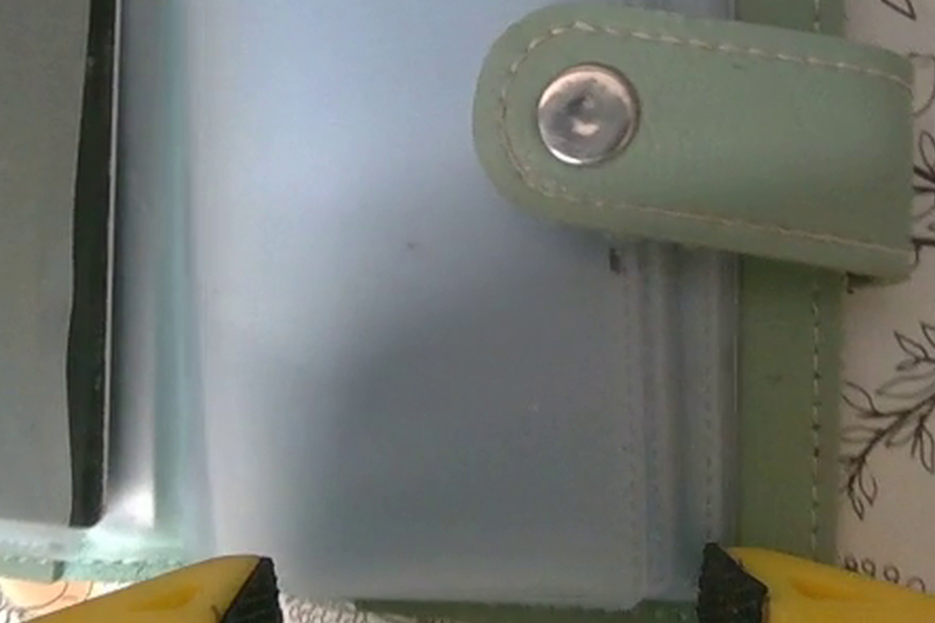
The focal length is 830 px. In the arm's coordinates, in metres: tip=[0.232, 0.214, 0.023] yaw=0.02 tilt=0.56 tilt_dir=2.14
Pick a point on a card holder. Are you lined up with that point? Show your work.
Card holder: at (440, 360)
Going straight down, the gripper lands at: (499, 581)
Gap right in the image ≈ -0.005 m
Gap up in the image ≈ 0.026 m
Image right, in the arm's axes = (cos(yaw), sin(yaw)) = (cos(0.02), sin(0.02)) = (1.000, 0.020)
Image up, in the arm's axes = (-sin(yaw), cos(yaw)) = (-0.020, 1.000)
Move = gap right · image right + gap up · image up = -0.005 · (1.000, 0.020) + 0.026 · (-0.020, 1.000) = (-0.006, 0.026) m
Goal = tip + move = (0.232, 0.214) + (-0.006, 0.026) = (0.226, 0.240) m
Length of the move = √((-0.006)² + 0.026²) = 0.027 m
Lined up (within 0.02 m)? 0.027 ≥ 0.02, so no
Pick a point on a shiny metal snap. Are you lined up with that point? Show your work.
Shiny metal snap: at (589, 106)
Going straight down, the gripper lands at: (499, 581)
Gap right in the image ≈ 0.013 m
Gap up in the image ≈ 0.053 m
Image right, in the arm's axes = (cos(yaw), sin(yaw)) = (cos(0.02), sin(0.02)) = (1.000, 0.020)
Image up, in the arm's axes = (-sin(yaw), cos(yaw)) = (-0.020, 1.000)
Move = gap right · image right + gap up · image up = 0.013 · (1.000, 0.020) + 0.053 · (-0.020, 1.000) = (0.012, 0.053) m
Goal = tip + move = (0.232, 0.214) + (0.012, 0.053) = (0.244, 0.267) m
Length of the move = √(0.012² + 0.053²) = 0.054 m
Lined up (within 0.02 m)? 0.054 ≥ 0.02, so no
